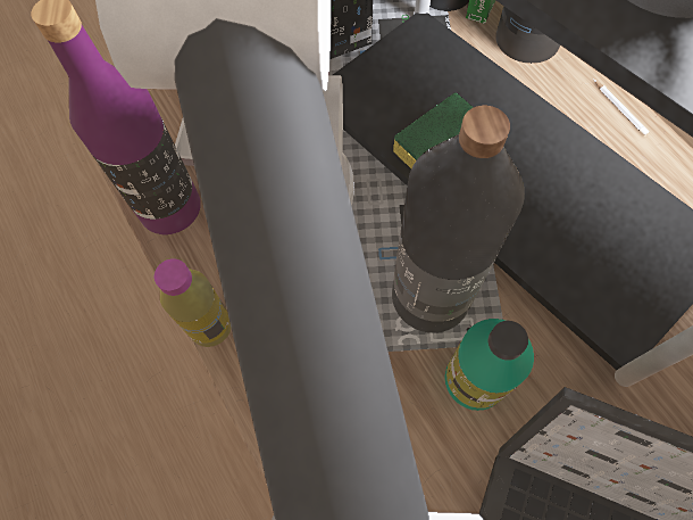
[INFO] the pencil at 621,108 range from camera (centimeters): 75.1
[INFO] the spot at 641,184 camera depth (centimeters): 69.5
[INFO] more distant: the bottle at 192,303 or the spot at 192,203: spot at 192,203
